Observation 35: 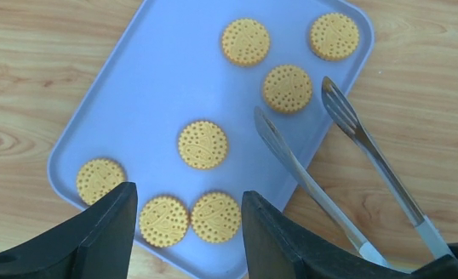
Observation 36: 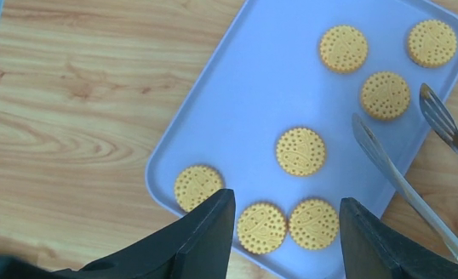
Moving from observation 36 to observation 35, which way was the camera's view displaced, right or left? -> right
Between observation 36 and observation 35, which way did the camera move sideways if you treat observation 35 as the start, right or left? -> left
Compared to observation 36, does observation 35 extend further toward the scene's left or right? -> right
